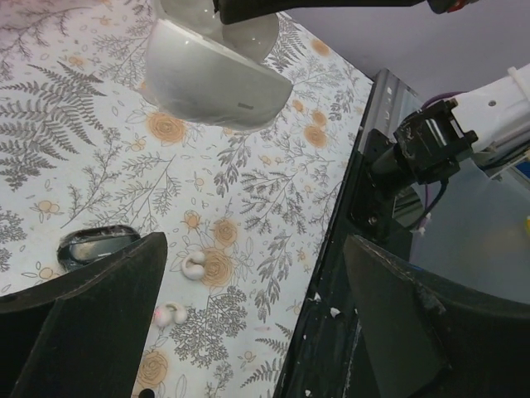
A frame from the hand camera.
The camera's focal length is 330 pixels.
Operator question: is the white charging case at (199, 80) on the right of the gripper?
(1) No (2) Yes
(1)
